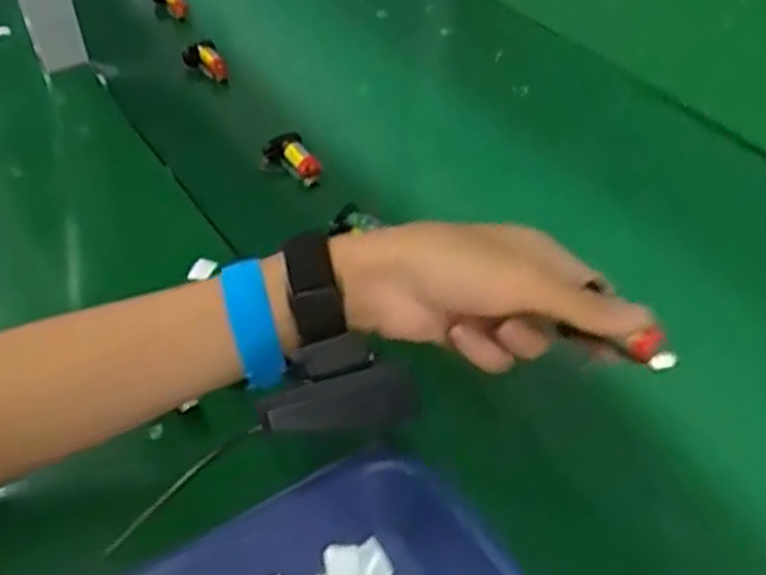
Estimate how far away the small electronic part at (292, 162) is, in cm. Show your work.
Endpoints: (263, 148), (321, 175)
True size ≈ 5.2 cm
Size in pixels = √((321 − 263)² + (175 − 148)²) = 64 px
Focal length ≈ 780 px
Distance from the camera = focal length × true size / size in pixels = 780 × 5.2 / 64 = 63.4 cm
